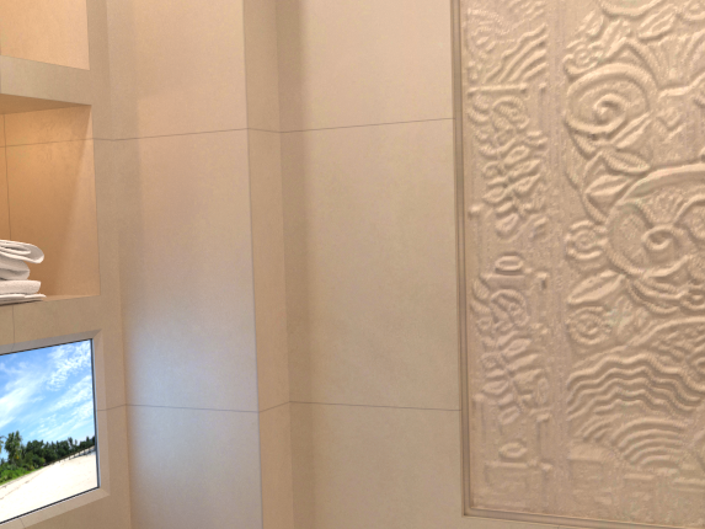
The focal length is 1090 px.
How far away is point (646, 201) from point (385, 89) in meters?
0.61

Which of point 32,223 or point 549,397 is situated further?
point 32,223

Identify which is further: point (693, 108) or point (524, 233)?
point (524, 233)

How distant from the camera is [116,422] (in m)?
2.58

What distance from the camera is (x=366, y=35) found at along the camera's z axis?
2474 mm

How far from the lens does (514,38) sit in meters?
2.37

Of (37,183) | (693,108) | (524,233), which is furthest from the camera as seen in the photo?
(37,183)

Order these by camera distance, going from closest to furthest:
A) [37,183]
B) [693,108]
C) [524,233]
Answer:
[693,108] → [524,233] → [37,183]

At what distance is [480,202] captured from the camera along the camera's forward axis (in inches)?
95.1

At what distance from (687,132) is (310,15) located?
0.87 m

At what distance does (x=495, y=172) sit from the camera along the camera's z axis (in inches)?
94.4

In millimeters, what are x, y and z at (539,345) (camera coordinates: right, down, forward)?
(399, 174, 2372)

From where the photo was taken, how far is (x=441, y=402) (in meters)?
2.44

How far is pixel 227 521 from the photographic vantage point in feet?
8.24

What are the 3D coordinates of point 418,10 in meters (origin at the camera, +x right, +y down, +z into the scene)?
(0.14, -0.55, 2.42)

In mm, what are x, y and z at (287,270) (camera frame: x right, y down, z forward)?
(-155, 13, 2585)

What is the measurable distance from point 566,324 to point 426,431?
40 cm

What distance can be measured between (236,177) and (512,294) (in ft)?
2.17

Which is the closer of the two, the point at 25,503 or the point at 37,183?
the point at 25,503

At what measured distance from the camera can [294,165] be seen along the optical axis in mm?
2564

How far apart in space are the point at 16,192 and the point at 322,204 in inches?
29.9

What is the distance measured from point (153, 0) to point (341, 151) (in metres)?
0.56

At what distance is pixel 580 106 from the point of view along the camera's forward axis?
2318 millimetres
